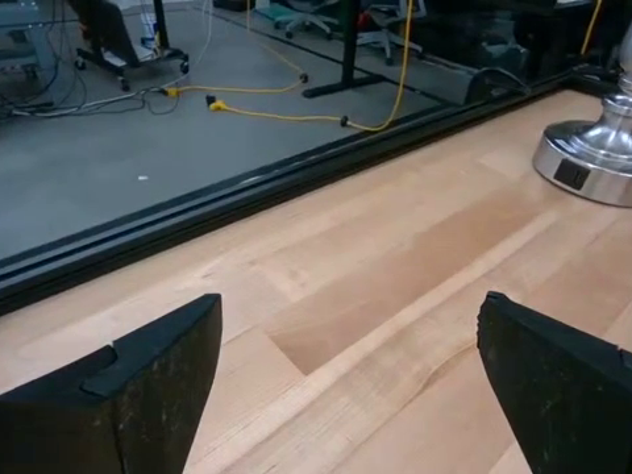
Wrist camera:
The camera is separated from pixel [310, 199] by 38.5 centimeters.
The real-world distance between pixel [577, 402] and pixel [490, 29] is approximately 383.2 centimeters.
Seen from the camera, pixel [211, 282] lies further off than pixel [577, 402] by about 22.7 centimeters.
